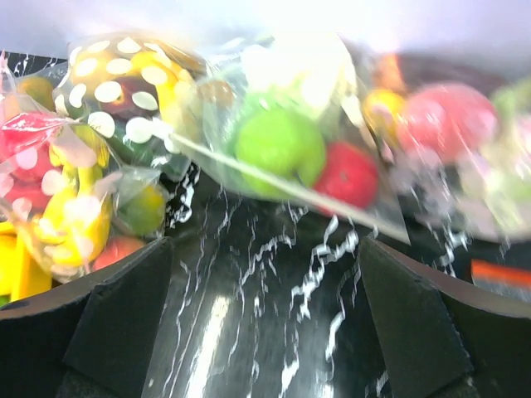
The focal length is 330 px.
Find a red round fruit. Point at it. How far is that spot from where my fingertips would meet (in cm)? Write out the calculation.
Where the fingertips would meet: pixel (264, 244), depth ≈ 14.9 cm
Red round fruit: pixel (348, 174), depth ≈ 30.0 cm
Ahead = object depth − fingertip depth = 30.0 − 14.9 = 15.1 cm
Right of the fingertips ≈ 7.6 cm
Down from the fingertips ≈ -4.5 cm
Total distance = √(ahead² + right² + down²) = √(15.1² + 7.6² + (-4.5)²) = 17.5 cm
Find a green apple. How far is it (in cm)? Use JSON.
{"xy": [278, 145], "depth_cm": 26.5}
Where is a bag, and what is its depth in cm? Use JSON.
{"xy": [250, 124], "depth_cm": 28.0}
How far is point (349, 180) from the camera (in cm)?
30.0
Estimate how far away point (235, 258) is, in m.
0.401
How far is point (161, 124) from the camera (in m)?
0.369
